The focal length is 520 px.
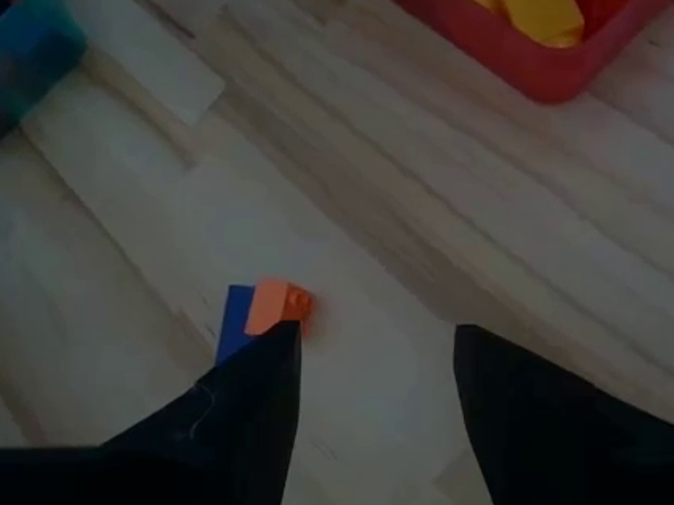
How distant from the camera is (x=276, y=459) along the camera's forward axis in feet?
0.272

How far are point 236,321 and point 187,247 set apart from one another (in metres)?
0.072

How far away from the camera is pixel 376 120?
317 millimetres

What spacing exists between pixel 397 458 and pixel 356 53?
0.243 meters

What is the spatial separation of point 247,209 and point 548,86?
0.187m

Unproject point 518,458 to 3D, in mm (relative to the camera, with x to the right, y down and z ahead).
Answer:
(28, 31, 79)

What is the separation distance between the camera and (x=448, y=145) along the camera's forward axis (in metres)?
0.299

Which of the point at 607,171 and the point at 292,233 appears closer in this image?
the point at 607,171

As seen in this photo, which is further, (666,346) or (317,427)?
(317,427)

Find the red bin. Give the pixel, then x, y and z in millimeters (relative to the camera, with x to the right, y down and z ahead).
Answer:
[539,51], at (92, -91, 235)

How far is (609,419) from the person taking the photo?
65mm

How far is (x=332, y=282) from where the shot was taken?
0.993 feet

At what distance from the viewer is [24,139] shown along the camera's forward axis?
0.412 meters

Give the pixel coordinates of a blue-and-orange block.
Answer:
[263,314]

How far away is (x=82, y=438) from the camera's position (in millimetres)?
334

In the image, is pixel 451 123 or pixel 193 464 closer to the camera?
pixel 193 464

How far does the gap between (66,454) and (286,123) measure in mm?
317

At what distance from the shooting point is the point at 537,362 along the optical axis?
0.275 feet

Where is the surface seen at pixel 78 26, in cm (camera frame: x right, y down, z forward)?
(-21.2, -18.5, 42.1)
